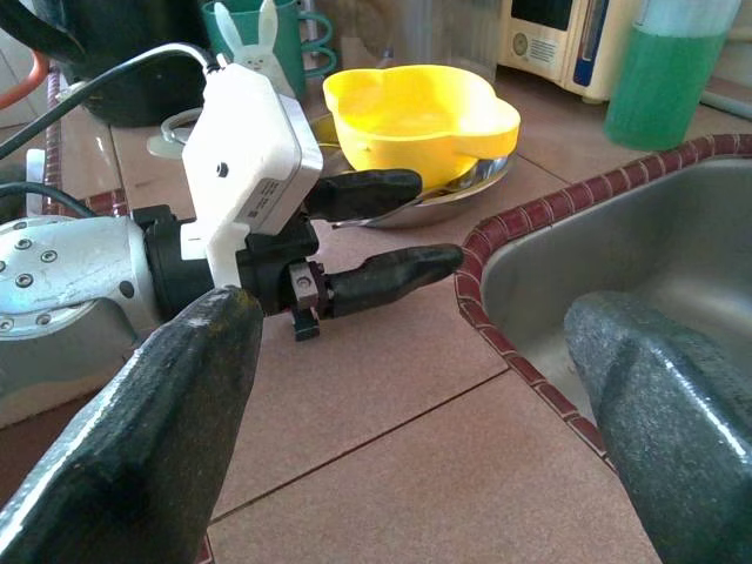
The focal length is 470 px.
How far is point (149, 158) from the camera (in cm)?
40.5
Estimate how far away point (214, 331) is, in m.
0.078
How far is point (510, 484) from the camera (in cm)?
17.8
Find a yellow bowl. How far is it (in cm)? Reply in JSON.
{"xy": [429, 120], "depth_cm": 34.8}
